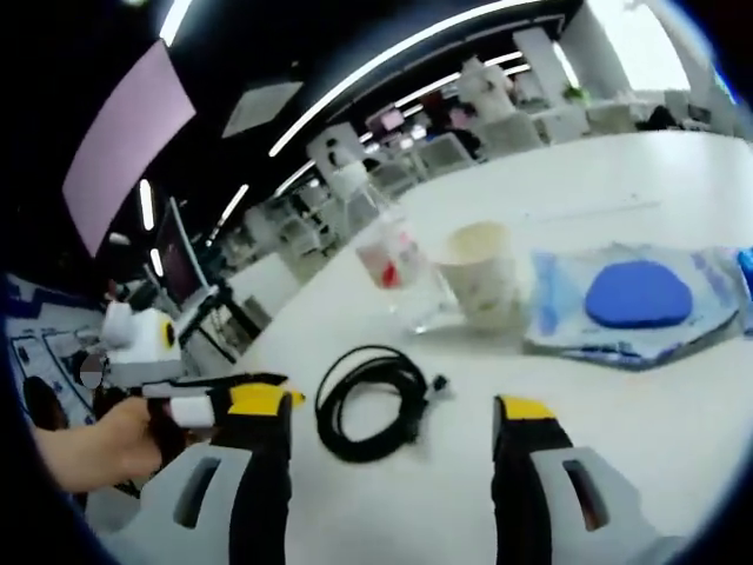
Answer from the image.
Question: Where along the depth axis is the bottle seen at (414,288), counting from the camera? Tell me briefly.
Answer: 22.5 cm or so.

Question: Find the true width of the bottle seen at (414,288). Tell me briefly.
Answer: My estimate is 5.1 cm.

